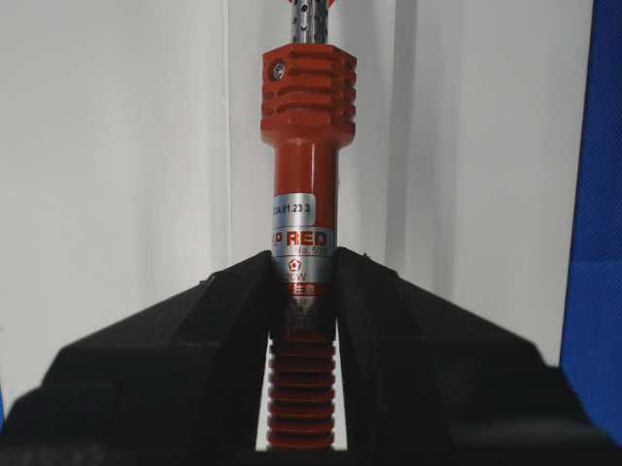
Query: Which is more close to camera, point <302, 112> or point <480, 349>?
Result: point <480, 349>
Query: Where in the image can you see the soldering iron? Not visible? Then just say 'None'.
Result: <303, 223>
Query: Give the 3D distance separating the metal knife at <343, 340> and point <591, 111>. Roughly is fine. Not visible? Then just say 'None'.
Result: None
Query: What's the distance from my viewpoint to point <587, 105>? Roughly is fine.
Result: about 0.25m
